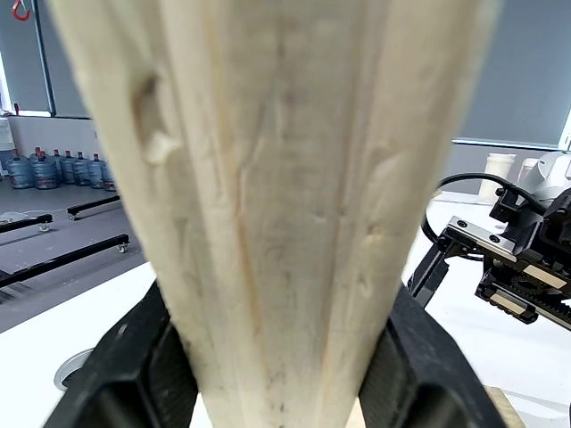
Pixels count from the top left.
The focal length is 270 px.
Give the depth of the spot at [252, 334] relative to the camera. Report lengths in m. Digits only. 0.060
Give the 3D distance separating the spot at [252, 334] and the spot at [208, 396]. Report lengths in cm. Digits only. 2.6
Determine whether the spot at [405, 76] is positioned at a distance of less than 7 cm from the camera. Yes
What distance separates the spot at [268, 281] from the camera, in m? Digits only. 0.055
